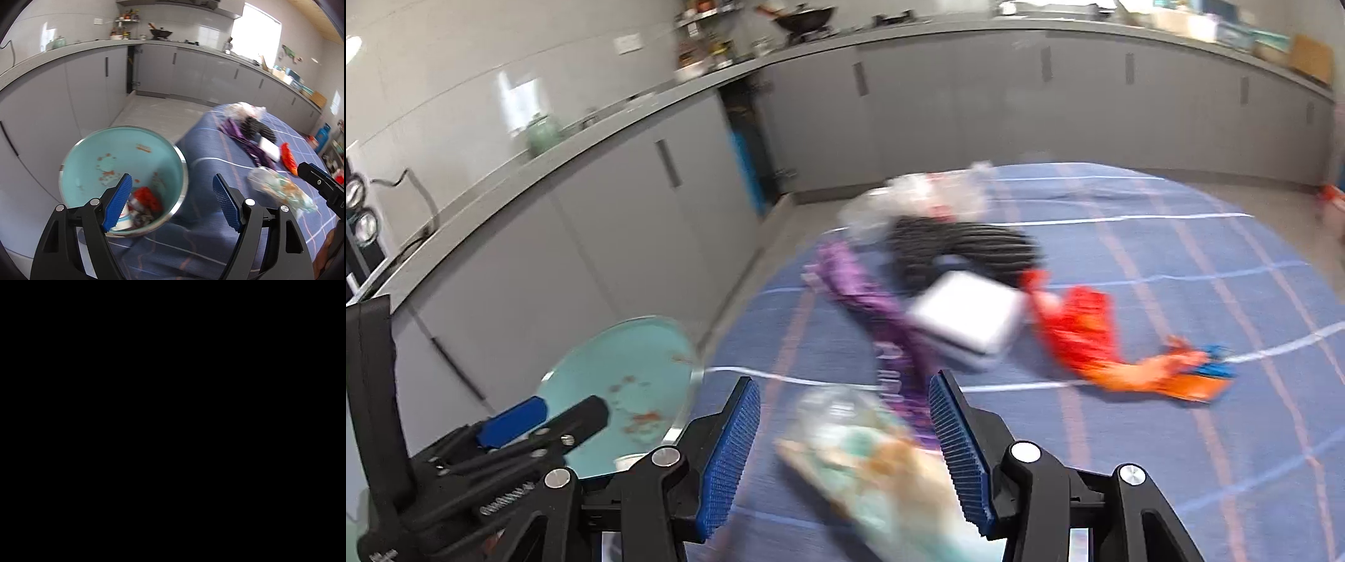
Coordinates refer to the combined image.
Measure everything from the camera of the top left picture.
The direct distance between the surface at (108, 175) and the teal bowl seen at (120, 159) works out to 6.2 cm.
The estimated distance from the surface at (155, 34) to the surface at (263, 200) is 189.3 cm.
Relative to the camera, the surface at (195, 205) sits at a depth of 17.7 cm.
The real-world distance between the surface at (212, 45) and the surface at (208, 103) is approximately 100.0 cm.
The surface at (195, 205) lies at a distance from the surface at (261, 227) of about 13.9 cm.
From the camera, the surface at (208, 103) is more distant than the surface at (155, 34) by 47.2 cm.
